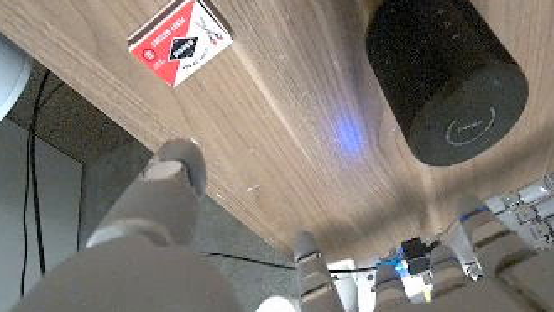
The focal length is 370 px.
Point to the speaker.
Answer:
(445, 62)

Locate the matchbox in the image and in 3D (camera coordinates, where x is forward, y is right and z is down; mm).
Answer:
(185, 41), at (256, -54, -64)

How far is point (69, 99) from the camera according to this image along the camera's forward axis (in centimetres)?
138.0

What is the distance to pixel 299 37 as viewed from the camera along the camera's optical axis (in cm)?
28.2

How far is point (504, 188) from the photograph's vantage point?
0.502 m

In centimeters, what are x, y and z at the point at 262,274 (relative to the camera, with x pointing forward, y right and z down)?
(98.6, -3.4, 29.3)

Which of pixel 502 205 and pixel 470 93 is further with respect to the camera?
pixel 502 205

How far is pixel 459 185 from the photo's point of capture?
18.55 inches

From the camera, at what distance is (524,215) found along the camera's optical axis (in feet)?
1.208

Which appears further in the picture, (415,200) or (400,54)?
(415,200)

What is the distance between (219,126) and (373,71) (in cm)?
13.3

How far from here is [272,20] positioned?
0.891 feet

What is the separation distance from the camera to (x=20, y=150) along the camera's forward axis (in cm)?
131.9

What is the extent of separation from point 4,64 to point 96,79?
0.263 meters

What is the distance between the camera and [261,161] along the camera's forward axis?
0.368 m

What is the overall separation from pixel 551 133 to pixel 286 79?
353 mm

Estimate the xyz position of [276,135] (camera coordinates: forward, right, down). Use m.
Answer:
(0.347, 0.002, -0.016)

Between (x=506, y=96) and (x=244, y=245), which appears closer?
(x=506, y=96)

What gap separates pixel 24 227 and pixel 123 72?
1140 mm
